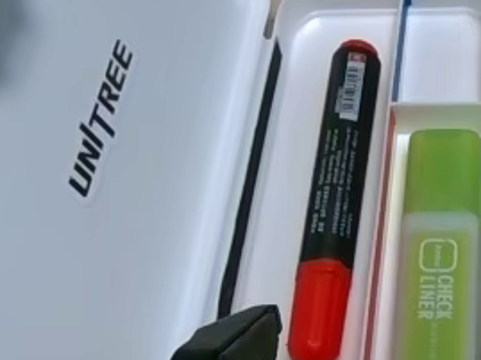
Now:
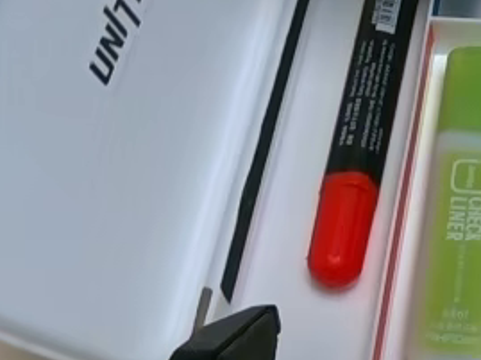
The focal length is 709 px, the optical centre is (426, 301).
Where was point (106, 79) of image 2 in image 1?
[85, 191]
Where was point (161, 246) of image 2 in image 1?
[146, 345]
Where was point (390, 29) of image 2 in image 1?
[353, 117]
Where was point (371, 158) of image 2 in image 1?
[342, 243]
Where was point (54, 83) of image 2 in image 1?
[36, 203]
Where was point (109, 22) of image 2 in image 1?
[86, 137]
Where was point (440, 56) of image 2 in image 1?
[402, 137]
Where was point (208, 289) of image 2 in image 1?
out of view
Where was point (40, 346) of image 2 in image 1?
out of view
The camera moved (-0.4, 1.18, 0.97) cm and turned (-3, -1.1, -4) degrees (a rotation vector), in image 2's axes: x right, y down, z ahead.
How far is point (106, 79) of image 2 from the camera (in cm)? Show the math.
Same point in image 1: (85, 191)
Lens distortion: small
Without the rotation = (85, 191) rotated by (3, 1.1, 4) degrees = (108, 131)
Disparity in y = 131 - 79 = 52 px
Pixels from centre = 131 - 301 = -170 px
Depth = (focal length * move down - pixels from centre * move ahead) / disparity = (709 * 1.18 - (-170) * 0.97) / 52 = (836.62 - (-164.9)) / 52 = 1001.52 / 52 = 19.3 cm
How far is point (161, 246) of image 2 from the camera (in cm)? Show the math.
Same point in image 1: (146, 345)
Lens distortion: small
Without the rotation = (146, 345) rotated by (3, 1.1, 4) degrees = (161, 289)
Disparity in y = 289 - 246 = 43 px
Pixels from centre = 289 - 301 = -12 px
Depth = (focal length * move down - pixels from centre * move ahead) / disparity = (709 * 1.18 - (-12) * 0.97) / 43 = (836.62 - (-11.64)) / 43 = 848.26 / 43 = 19.7 cm
